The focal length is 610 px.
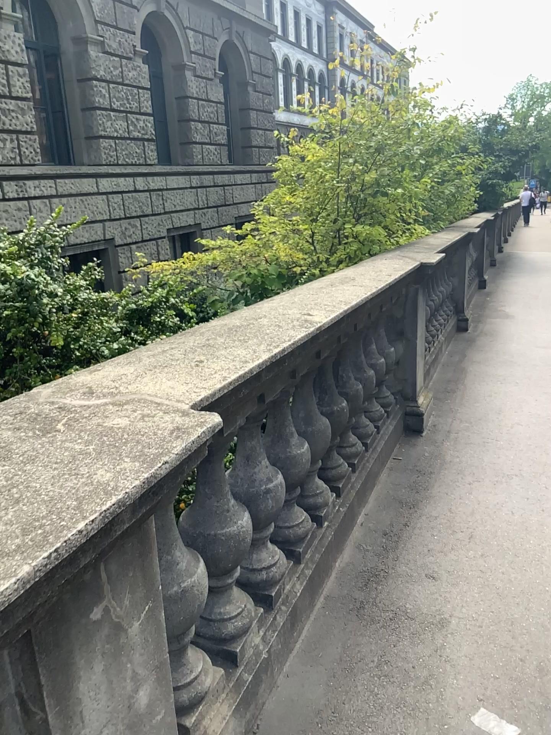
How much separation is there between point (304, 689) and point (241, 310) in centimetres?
115

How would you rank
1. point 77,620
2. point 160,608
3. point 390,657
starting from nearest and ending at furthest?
point 77,620 → point 160,608 → point 390,657

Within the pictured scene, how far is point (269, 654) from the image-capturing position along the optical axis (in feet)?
5.87

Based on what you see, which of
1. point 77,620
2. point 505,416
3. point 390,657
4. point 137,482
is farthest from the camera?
point 505,416

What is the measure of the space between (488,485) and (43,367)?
7.11 feet

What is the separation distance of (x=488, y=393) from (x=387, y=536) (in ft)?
7.48

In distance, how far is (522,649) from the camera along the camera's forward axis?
1958mm

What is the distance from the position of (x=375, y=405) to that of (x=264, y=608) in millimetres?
1629

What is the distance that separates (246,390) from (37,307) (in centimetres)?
105

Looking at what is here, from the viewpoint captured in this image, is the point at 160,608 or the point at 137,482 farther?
the point at 160,608

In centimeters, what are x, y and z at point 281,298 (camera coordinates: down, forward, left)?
(-21, 210, -2)

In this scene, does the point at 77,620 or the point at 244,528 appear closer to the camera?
the point at 77,620

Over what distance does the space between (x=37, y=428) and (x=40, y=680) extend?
1.13ft

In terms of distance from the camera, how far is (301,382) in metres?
2.19

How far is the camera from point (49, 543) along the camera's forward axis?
2.13 feet

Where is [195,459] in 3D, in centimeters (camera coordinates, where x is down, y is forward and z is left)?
(16, 98, 13)

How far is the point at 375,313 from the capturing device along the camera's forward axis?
3.13 m

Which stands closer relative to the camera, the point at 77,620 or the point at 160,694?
the point at 77,620

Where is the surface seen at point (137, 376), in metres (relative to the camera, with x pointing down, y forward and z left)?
(0.03, 1.17, 0.26)

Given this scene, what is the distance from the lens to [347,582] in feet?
7.61

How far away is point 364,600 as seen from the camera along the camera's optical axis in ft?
7.26

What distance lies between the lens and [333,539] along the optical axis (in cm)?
236

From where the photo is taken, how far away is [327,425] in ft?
8.08
